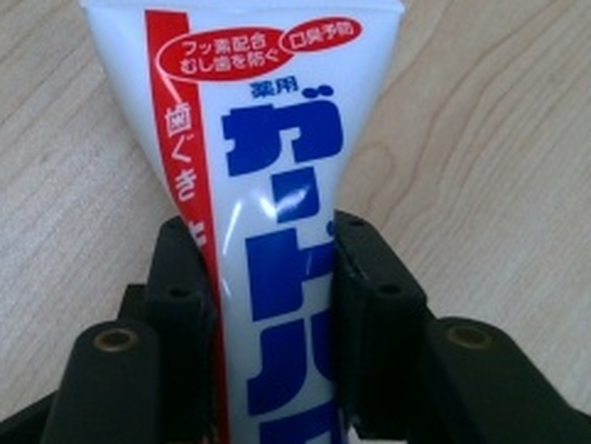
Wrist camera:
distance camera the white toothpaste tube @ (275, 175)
0.085 metres
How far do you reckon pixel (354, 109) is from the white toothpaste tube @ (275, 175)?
0.018 metres
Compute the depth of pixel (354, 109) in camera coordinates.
0.092 metres
